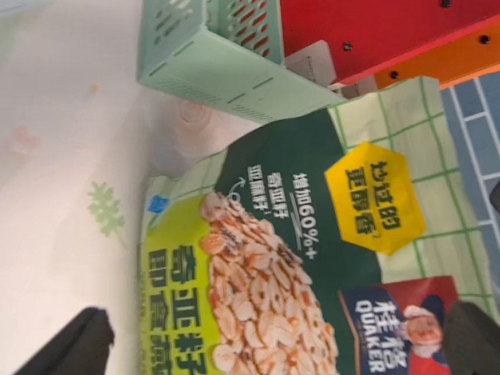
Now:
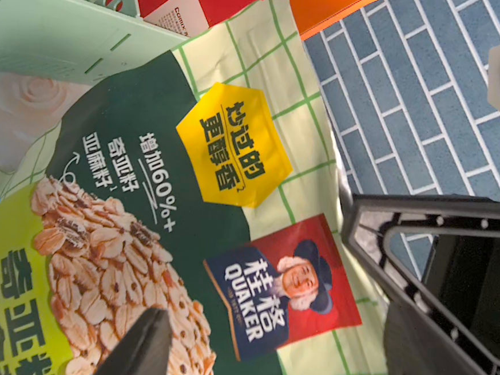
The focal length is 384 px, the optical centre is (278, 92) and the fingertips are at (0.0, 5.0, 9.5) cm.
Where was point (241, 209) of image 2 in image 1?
[376, 254]
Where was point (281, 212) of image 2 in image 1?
[413, 264]
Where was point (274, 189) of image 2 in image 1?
[408, 242]
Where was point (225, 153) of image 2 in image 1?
[366, 202]
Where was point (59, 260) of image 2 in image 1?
[218, 261]
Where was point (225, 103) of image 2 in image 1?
[370, 160]
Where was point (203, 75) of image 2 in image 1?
[352, 133]
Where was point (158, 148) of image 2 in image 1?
[308, 187]
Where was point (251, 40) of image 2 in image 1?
[399, 111]
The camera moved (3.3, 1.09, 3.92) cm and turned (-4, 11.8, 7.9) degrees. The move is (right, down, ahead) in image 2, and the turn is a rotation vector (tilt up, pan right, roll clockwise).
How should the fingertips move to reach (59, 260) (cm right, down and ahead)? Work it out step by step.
Match in image 1: (218, 261)
Lens distortion: small
With the camera's turn undone = (218, 261) rotated by (4, -11.8, -7.9) degrees = (159, 249)
Shift in x = 159 − 59 = 100 px
Pixels from centre = 159 − 278 = -119 px
Depth = (focal length × move right − pixels from centre × move ahead) ÷ shift = (384 × 3.3 − (-119) × 3.92) ÷ 100 = (1267.2 − (-466.48)) ÷ 100 = 1733.68 ÷ 100 = 17.3 cm
Right of the camera ≈ -9.8 cm
Down from the camera ≈ 7.1 cm
From the fingertips = (right, down, depth) − fingertips = (-9.8, 7.1, 17.3) − (0.0, 5.0, 9.5) = (-9.8, 2.1, 7.8) cm
Would the fingertips close on that exact spot? no
